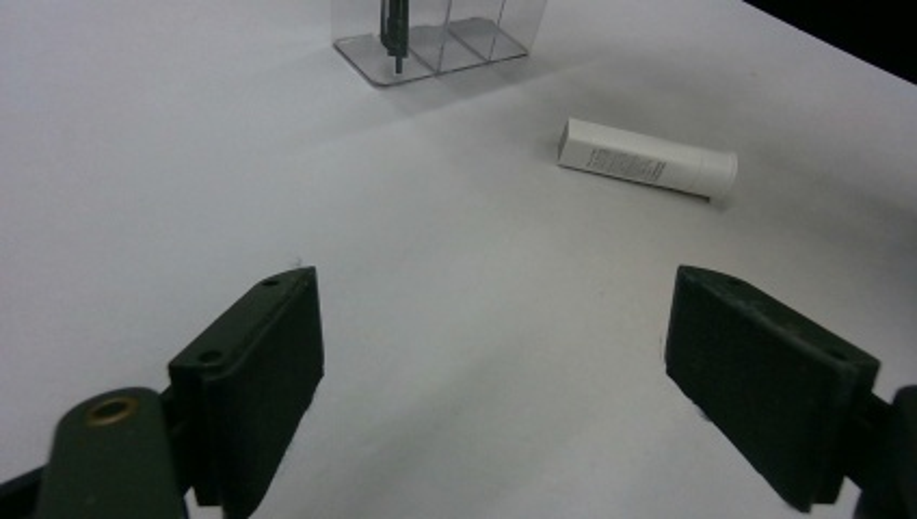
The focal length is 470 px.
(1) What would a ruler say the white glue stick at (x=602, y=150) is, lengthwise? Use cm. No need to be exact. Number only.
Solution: 9
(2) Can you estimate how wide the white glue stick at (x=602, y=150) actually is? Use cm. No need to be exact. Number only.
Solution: 2
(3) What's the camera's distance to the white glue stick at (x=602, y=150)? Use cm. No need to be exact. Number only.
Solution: 24
